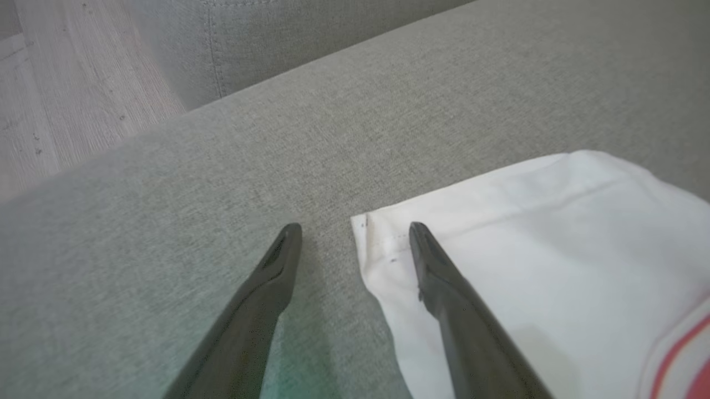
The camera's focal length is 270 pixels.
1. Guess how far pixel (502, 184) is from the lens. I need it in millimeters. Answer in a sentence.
The depth of pixel (502, 184) is 121 millimeters.
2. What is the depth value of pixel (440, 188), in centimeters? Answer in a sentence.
The camera sees pixel (440, 188) at a depth of 12.3 centimeters.
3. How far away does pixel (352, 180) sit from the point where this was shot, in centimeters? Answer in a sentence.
In this image, the depth of pixel (352, 180) is roughly 12.4 centimeters.
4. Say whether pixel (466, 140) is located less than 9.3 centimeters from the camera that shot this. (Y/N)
N.
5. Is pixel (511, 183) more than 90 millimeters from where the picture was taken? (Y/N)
Y.
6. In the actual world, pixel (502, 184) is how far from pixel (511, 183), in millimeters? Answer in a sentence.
The distance of pixel (502, 184) from pixel (511, 183) is about 4 millimeters.
